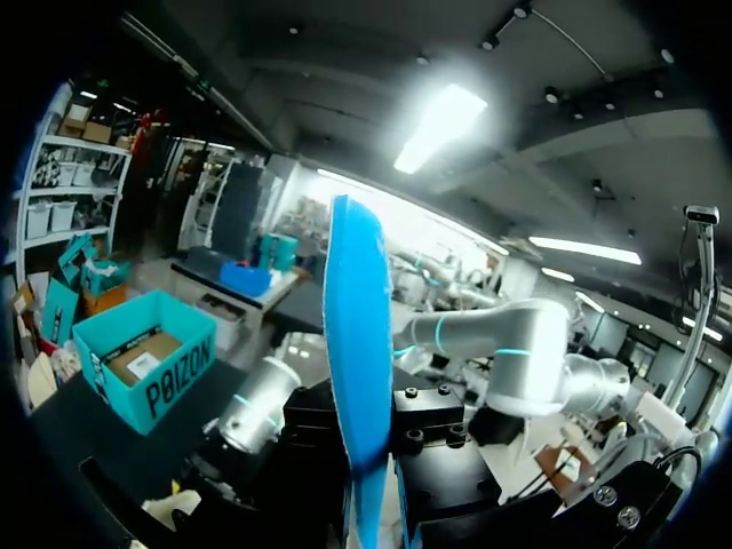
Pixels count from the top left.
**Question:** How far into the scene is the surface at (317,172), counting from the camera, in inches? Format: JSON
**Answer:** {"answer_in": 184.1}

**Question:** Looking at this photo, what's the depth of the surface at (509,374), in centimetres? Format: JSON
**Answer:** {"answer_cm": 29.3}

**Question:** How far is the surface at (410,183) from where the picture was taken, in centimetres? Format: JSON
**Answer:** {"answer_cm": 463.5}

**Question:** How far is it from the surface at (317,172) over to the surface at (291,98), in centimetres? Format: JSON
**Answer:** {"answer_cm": 184.6}

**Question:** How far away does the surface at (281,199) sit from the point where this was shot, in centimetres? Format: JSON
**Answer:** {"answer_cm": 475.8}

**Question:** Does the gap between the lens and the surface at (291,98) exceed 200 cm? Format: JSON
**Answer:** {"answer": true}

